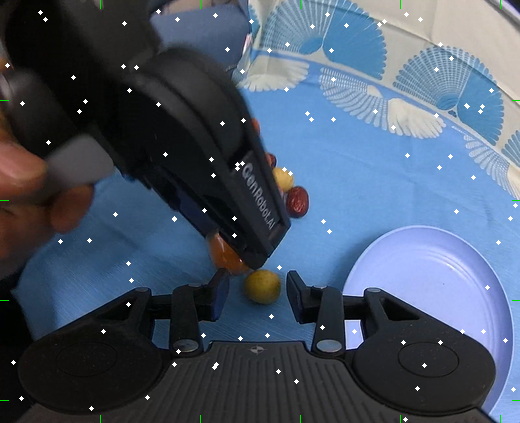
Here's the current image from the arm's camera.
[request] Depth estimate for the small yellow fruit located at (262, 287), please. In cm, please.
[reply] 16.7 cm from the camera.
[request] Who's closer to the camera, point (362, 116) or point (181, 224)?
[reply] It looks like point (181, 224) is nearer.
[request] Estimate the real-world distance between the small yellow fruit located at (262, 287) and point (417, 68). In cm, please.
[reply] I get 50.0 cm.
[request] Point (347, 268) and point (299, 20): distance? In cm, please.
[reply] Roughly 48.2 cm.
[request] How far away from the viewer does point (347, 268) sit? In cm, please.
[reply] The depth is 19.7 cm.
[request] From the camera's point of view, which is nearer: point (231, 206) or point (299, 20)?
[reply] I'd say point (231, 206).
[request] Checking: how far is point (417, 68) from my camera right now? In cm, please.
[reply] I'd estimate 33.7 cm.
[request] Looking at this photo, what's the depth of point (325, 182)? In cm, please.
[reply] The camera is 26.2 cm from point (325, 182).
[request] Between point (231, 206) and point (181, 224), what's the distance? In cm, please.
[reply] It comes to 15.4 cm.
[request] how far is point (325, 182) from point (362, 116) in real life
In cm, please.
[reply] 19.1 cm
